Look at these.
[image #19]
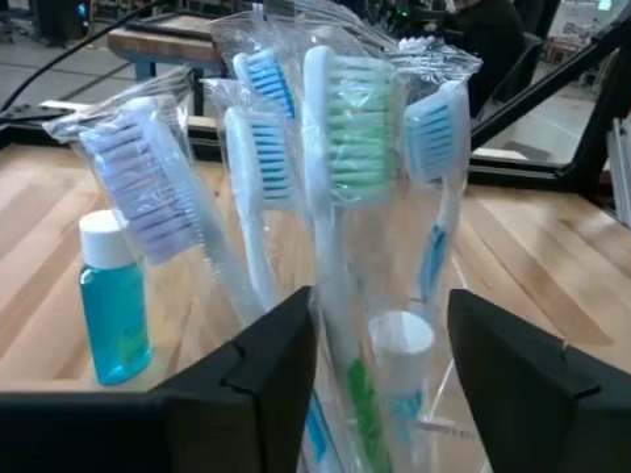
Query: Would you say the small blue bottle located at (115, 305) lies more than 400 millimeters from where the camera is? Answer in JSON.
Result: {"answer": false}
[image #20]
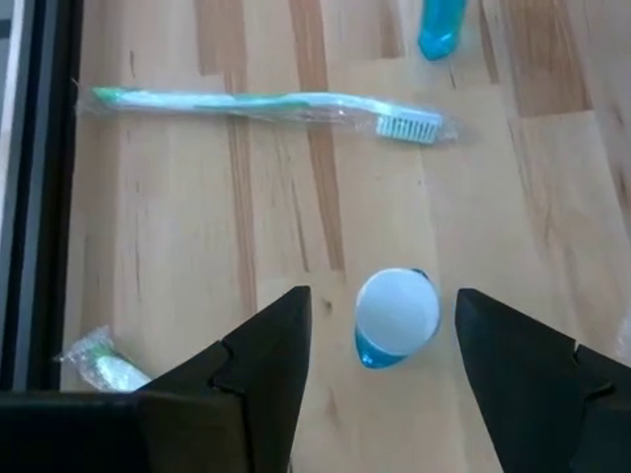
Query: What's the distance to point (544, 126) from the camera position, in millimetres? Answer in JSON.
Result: {"answer_mm": 205}
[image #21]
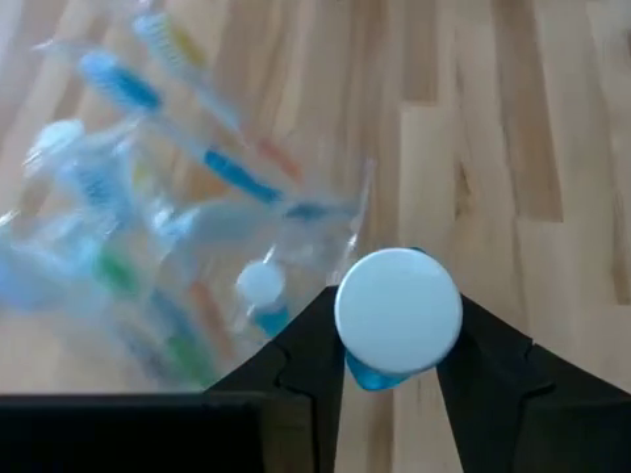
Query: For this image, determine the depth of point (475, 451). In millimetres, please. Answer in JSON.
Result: {"answer_mm": 74}
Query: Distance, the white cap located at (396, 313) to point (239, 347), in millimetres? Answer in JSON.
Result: {"answer_mm": 233}
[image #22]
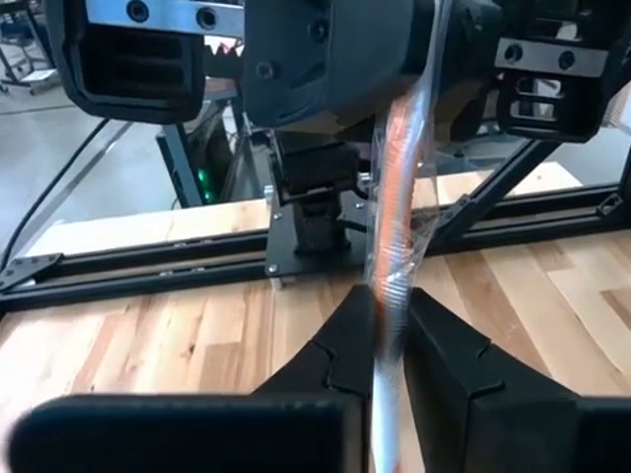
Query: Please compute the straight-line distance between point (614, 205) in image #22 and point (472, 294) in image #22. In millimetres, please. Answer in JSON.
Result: {"answer_mm": 207}
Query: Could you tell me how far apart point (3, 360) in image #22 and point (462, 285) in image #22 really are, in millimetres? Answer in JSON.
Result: {"answer_mm": 469}
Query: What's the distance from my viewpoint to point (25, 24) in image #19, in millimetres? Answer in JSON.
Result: {"answer_mm": 4870}
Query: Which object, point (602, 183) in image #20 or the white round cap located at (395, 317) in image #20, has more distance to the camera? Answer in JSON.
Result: {"answer": "point (602, 183) in image #20"}
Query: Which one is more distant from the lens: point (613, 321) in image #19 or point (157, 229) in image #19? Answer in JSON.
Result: {"answer": "point (613, 321) in image #19"}
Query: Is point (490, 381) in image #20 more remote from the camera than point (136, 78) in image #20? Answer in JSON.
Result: {"answer": false}
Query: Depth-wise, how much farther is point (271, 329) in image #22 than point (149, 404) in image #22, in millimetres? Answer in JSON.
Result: {"answer_mm": 390}
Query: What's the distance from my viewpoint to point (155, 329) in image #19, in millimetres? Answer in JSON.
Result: {"answer_mm": 271}
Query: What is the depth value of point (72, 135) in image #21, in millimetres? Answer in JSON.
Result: {"answer_mm": 353}
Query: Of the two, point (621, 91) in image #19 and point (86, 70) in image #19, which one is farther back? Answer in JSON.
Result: {"answer": "point (86, 70) in image #19"}
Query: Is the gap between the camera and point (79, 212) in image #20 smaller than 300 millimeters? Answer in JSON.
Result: {"answer": true}
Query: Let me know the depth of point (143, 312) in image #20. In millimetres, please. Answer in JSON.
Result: {"answer_mm": 213}
